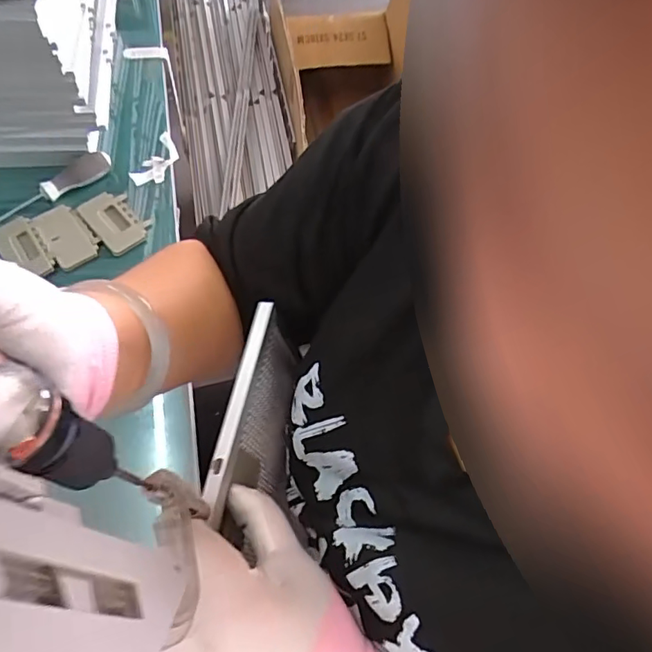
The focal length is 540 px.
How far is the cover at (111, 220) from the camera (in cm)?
62.9
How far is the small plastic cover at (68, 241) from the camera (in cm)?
61.3
